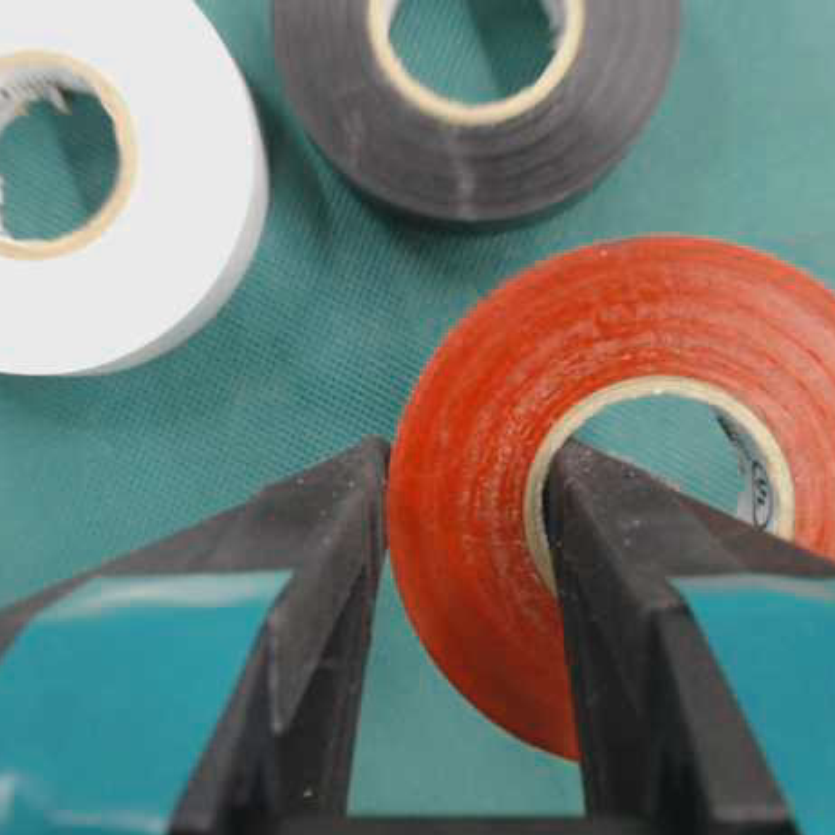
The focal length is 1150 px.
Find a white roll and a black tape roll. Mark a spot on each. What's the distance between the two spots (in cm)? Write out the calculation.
White roll: at (96, 299), depth ≈ 20.0 cm
Black tape roll: at (441, 158), depth ≈ 19.9 cm
Offset across the image ≈ 6.5 cm
Depth offset = 20.0 − 19.9 = 0.1 cm
Distance = √(offset across the image² + depth offset²) = √(6.5² + 0.1²) = 6.5 cm
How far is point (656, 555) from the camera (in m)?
0.10
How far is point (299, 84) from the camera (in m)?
0.20
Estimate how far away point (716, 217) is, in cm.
21.8
